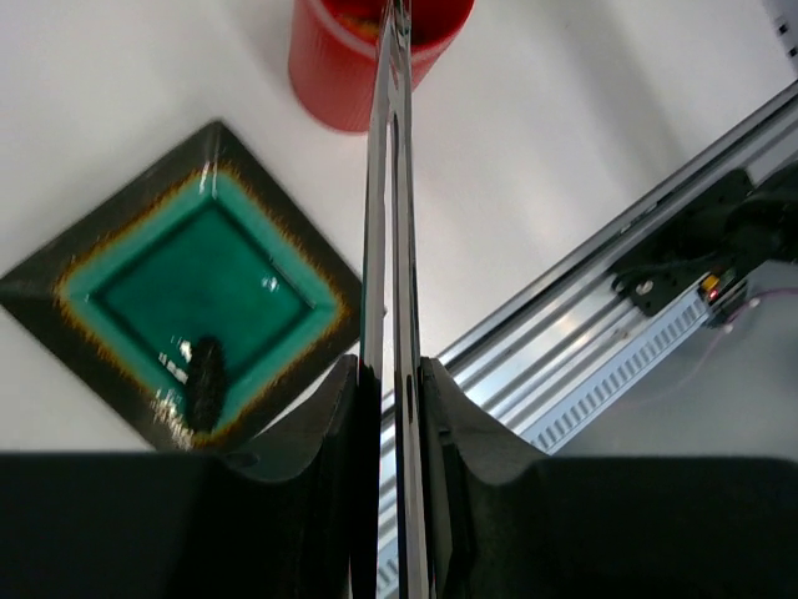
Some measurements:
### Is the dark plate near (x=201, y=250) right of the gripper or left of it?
left

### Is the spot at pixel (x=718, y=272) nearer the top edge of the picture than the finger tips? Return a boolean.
true

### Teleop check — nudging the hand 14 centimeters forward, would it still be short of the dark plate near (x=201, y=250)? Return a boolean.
true

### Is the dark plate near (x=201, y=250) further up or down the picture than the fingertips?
up

